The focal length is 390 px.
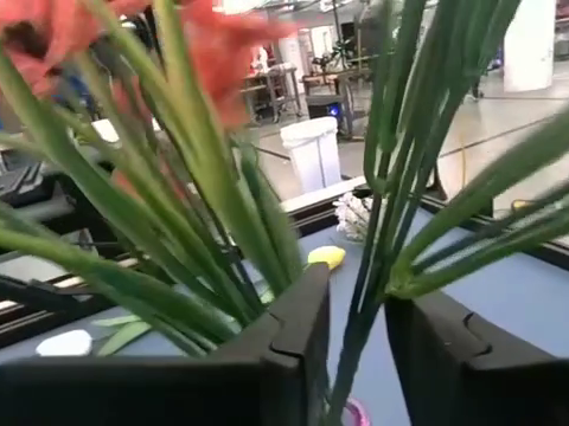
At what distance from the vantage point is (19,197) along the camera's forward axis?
875 millimetres

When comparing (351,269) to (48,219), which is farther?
(48,219)

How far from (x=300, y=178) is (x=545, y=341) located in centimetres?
275.1

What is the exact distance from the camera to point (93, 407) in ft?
0.121

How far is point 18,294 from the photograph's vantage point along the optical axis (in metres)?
0.483

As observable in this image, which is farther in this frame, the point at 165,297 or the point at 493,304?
the point at 493,304

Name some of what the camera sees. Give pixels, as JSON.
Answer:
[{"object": "red-flowered stem", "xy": [357, 310]}]

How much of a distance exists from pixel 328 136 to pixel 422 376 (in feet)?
10.013

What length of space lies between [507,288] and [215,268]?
36.8 cm

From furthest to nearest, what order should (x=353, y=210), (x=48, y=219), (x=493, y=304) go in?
(x=48, y=219) → (x=353, y=210) → (x=493, y=304)

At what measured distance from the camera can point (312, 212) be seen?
2.144 ft

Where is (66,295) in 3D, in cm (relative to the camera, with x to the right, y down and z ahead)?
(-27.1, 10.4, 50.5)

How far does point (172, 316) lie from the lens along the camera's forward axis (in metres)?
0.110

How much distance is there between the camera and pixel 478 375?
0.174 ft

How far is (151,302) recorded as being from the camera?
107 mm

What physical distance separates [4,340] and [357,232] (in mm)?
462

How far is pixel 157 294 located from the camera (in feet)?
0.350

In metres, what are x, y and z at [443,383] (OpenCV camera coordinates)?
(0.028, 0.030, 0.064)
